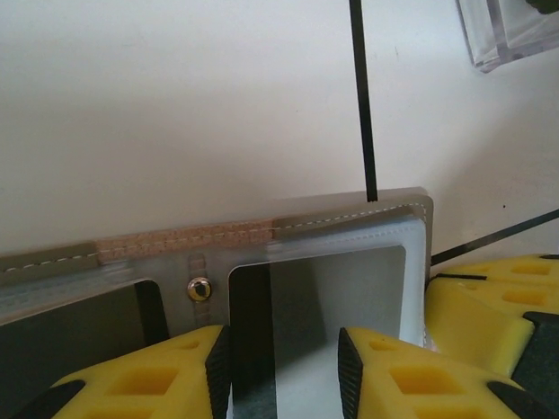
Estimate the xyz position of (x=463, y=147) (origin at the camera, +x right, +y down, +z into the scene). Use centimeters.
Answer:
(6.4, -2.1, 12.2)

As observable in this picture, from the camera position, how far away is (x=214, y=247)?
0.305 ft

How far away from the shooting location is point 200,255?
3.62 inches

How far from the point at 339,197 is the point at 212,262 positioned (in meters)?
0.041

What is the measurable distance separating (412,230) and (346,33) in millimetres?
63

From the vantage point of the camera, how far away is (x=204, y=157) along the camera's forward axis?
89mm

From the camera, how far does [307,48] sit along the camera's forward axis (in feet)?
0.309

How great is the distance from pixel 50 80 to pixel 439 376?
0.098m

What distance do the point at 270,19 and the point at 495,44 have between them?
79 mm

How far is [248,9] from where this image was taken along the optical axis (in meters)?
0.087

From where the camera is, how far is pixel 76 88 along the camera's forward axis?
0.076 metres

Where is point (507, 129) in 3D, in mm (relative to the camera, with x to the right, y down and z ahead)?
(84, -29, 129)

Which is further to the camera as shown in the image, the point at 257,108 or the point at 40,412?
the point at 257,108

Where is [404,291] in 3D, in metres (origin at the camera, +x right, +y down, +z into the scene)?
(0.041, 0.027, 0.115)

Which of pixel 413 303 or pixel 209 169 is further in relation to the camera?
pixel 413 303

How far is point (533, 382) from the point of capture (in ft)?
0.279

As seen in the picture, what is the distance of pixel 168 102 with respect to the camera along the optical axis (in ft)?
0.273

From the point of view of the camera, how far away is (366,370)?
0.220ft

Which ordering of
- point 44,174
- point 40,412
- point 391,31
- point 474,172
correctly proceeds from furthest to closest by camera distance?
point 474,172 > point 391,31 > point 44,174 > point 40,412

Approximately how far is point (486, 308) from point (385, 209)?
4.0 cm

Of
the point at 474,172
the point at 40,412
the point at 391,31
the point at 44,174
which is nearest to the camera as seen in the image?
the point at 40,412

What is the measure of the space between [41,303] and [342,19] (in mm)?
102
